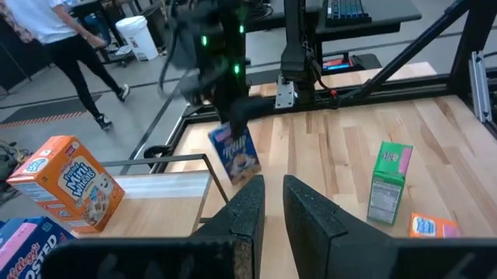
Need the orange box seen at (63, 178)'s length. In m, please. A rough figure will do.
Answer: 0.13 m
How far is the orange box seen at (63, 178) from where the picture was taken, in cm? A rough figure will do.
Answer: 31 cm
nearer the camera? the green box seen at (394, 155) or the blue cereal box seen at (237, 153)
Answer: the green box
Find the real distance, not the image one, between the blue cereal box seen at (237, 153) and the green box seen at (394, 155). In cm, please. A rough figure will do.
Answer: 27 cm
